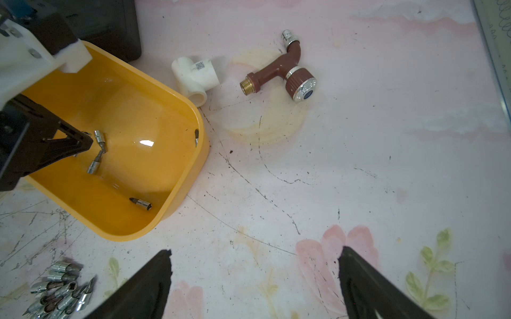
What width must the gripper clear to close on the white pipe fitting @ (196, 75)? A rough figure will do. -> Approximately 6 cm.
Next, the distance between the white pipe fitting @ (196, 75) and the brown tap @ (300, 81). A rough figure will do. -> Approximately 14 cm.
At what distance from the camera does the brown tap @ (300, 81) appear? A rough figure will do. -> Approximately 24 cm.
